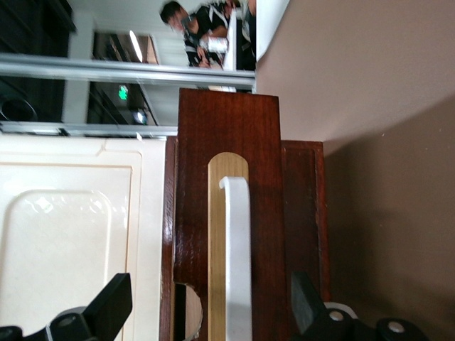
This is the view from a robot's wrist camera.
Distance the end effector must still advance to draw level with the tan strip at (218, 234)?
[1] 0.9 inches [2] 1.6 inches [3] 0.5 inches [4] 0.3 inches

1

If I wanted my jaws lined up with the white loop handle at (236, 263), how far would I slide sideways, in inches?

right 0.6 inches

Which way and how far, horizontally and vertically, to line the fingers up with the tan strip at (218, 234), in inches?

right 0.2 inches and up 0.3 inches

